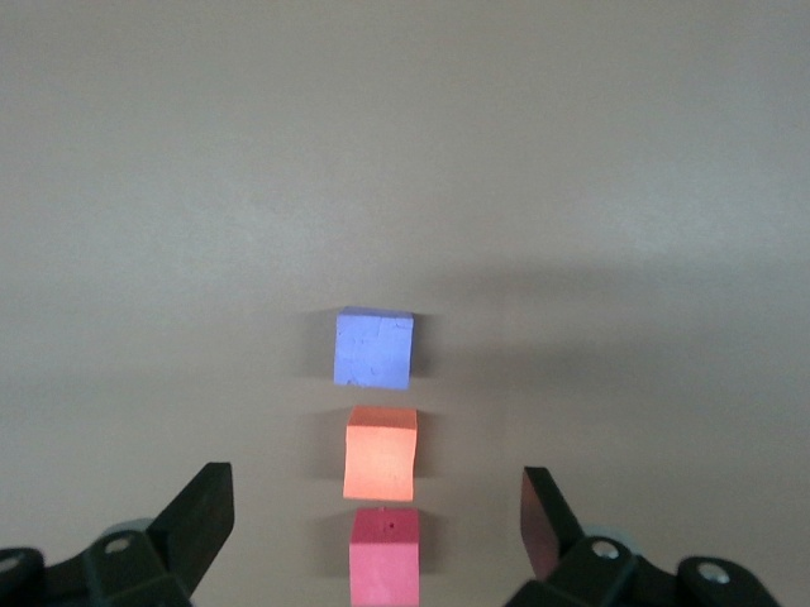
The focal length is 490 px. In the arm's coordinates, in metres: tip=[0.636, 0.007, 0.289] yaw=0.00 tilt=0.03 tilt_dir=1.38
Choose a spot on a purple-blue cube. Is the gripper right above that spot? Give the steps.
Purple-blue cube: pixel (372, 342)
Going straight down, the gripper lands at: (395, 367)
Offset right in the image ≈ -0.018 m
Offset up in the image ≈ 0.022 m
Image right, in the arm's axes = (cos(yaw), sin(yaw)) = (cos(0.00), sin(0.00)) = (1.000, 0.000)
Image up, in the arm's axes = (-sin(yaw), cos(yaw)) = (0.000, 1.000)
Move = offset right · image right + offset up · image up = -0.018 · (1.000, 0.000) + 0.022 · (0.000, 1.000) = (-0.018, 0.022) m
Target = tip + move = (0.636, 0.007) + (-0.018, 0.022) = (0.618, 0.029) m
Distance to move = √((-0.018)² + 0.022²) = 0.028 m
Lined up (within 0.02 m)? 0.028 ≥ 0.02, so no
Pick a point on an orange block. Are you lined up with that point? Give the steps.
Orange block: pixel (381, 433)
Going straight down, the gripper lands at: (395, 367)
Offset right in the image ≈ -0.013 m
Offset up in the image ≈ -0.056 m
Image right, in the arm's axes = (cos(yaw), sin(yaw)) = (cos(0.00), sin(0.00)) = (1.000, 0.000)
Image up, in the arm's axes = (-sin(yaw), cos(yaw)) = (0.000, 1.000)
Move = offset right · image right + offset up · image up = -0.013 · (1.000, 0.000) + (-0.056) · (0.000, 1.000) = (-0.013, -0.056) m
Target = tip + move = (0.636, 0.007) + (-0.013, -0.056) = (0.623, -0.049) m
Distance to move = √((-0.013)² + (-0.056)²) = 0.057 m
Lined up (within 0.02 m)? 0.057 ≥ 0.02, so no
